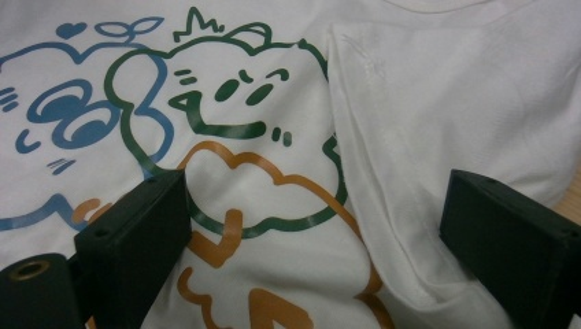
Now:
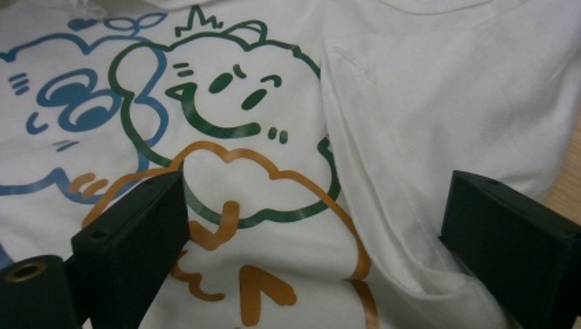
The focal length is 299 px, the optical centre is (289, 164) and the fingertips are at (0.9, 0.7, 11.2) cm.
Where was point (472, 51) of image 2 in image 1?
[482, 50]
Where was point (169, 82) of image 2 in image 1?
[171, 92]
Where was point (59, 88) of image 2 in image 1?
[51, 102]
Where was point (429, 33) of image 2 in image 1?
[440, 29]
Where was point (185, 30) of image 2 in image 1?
[184, 35]
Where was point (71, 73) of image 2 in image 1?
[64, 85]
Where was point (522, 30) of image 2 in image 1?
[534, 28]
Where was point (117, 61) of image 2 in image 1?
[112, 70]
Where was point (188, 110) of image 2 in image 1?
[194, 120]
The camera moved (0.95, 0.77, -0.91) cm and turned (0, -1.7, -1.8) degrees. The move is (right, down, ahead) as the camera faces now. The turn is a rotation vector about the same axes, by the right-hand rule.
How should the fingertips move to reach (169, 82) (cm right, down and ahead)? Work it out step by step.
Match in image 1: (171, 92)
Lens distortion: small
Without the rotation = (171, 92) rotated by (0, 1.7, 1.8) degrees = (183, 89)
Disparity in x = 183 - 169 = 14 px
Pixels from centre = 183 - 289 = -106 px
Depth = (focal length · move right - pixels from centre · move ahead) / disparity = (299 · 0.95 - (-106) · (-0.91)) / 14 = (284.05 - 96.46) / 14 = 187.59 / 14 = 13.4 cm
Right of the camera = (x - centre x) · depth / focal length = (169 - 289) · 13.4 / 299 = -5.4 cm
Down from the camera = (y - centre y) · depth / focal length = (82 - 164) · 13.4 / 299 = -3.7 cm
Offset = (right, down, depth) - fingertips = (-5.4, -3.7, 13.4) - (0.9, 0.7, 11.2) = (-6.3, -4.4, 2.2) cm
Between the fingers? no
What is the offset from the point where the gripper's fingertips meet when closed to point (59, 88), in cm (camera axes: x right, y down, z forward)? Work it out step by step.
Match in image 1: (51, 102)
Lens distortion: small
Without the rotation = (51, 102) rotated by (0, 1.7, 1.8) degrees = (67, 96)
Disparity in x = 67 - 59 = 8 px, too small to triangulate
Depth ≈ 13.8 cm
Right of the camera ≈ -10.8 cm
Down from the camera ≈ -3.5 cm
Offset = (right, down, depth) - fingertips = (-10.8, -3.5, 13.8) - (0.9, 0.7, 11.2) = (-11.7, -4.2, 2.6) cm
Between the fingers? no
